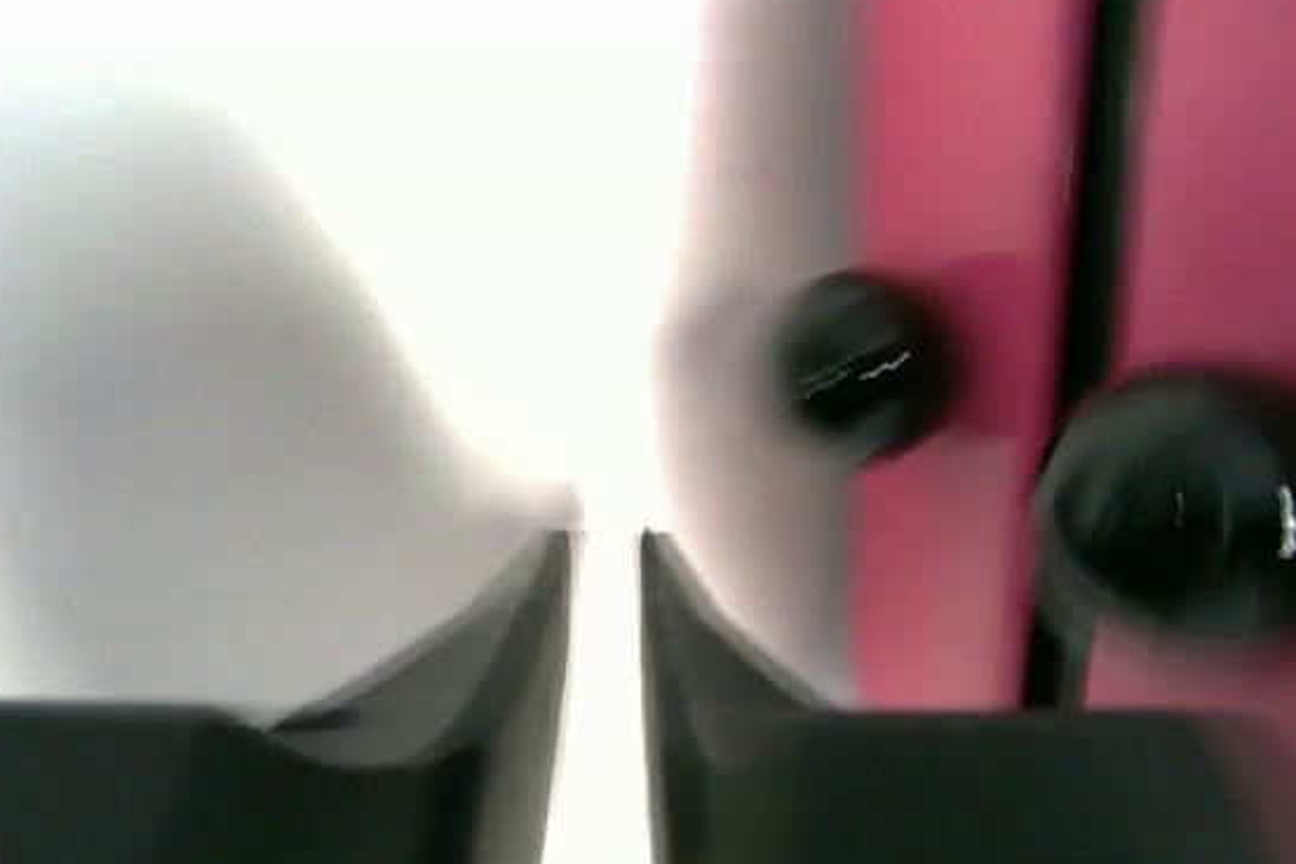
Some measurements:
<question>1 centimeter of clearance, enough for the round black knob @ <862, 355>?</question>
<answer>No.</answer>
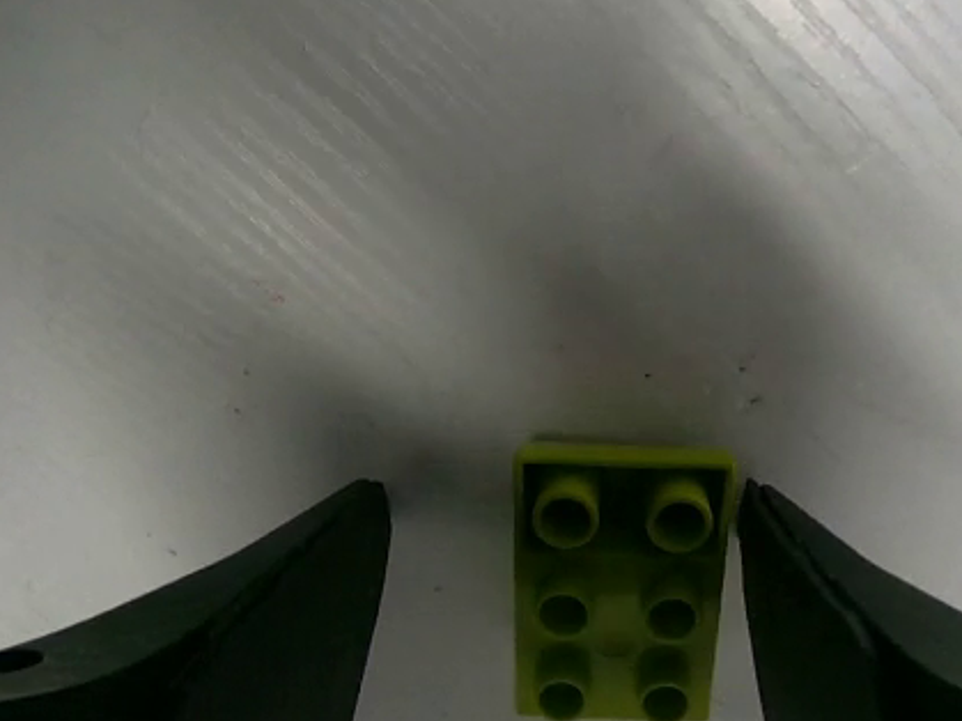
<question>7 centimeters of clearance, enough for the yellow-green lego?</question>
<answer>Yes.</answer>
